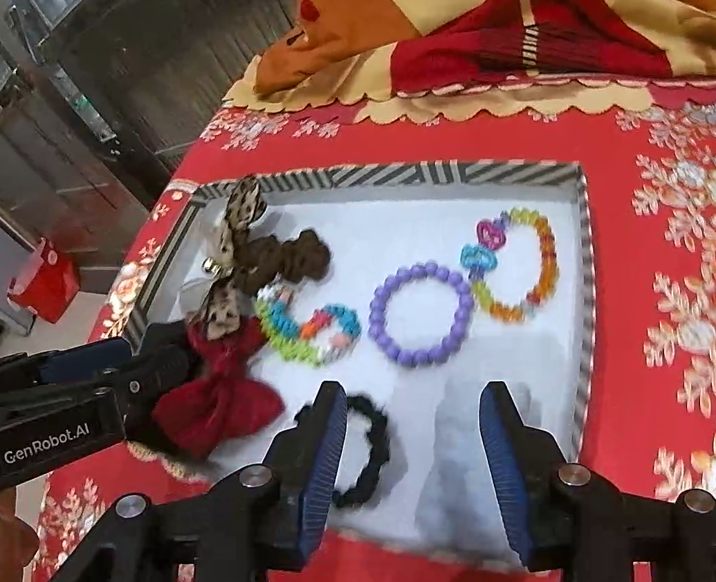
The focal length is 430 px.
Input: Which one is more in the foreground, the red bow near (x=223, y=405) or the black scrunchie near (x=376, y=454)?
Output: The black scrunchie.
